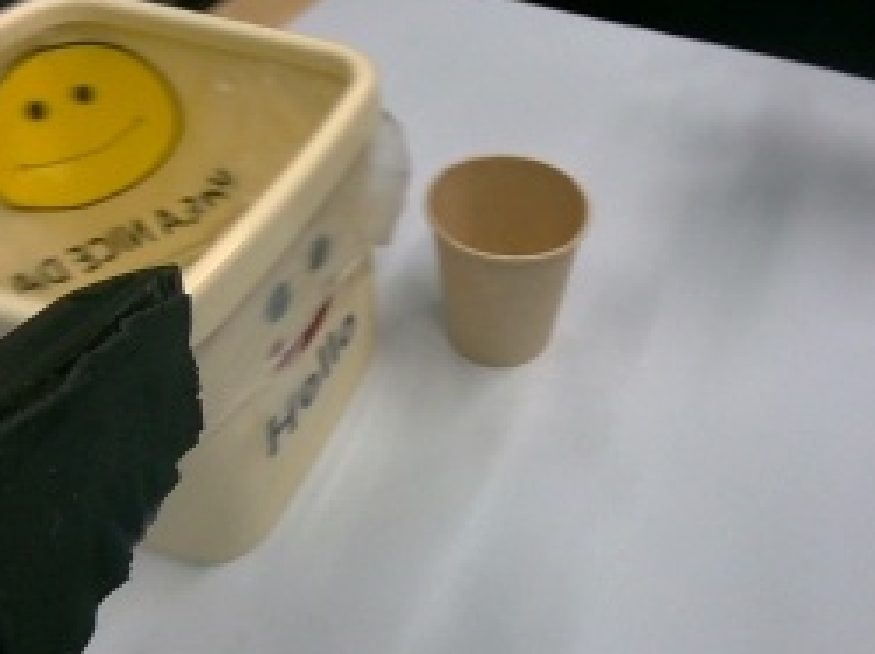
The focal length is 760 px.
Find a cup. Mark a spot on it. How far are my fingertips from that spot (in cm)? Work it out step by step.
Where the fingertips would meet: at (558, 320), depth ~ 11.4 cm
Cup: at (505, 204), depth ~ 37.5 cm
Forward = object depth - fingertip depth = 37.5 - 11.4 = 26.1 cm
Right of the fingertips ~ -0.4 cm
Down from the fingertips ~ -4.0 cm
Total distance = sqrt(forward**2 + right**2 + down**2) = sqrt(26.1**2 + (-0.4)**2 + (-4.0)**2) = 26.4 cm
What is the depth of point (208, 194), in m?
0.357
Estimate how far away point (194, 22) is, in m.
0.305
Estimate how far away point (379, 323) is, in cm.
39.0
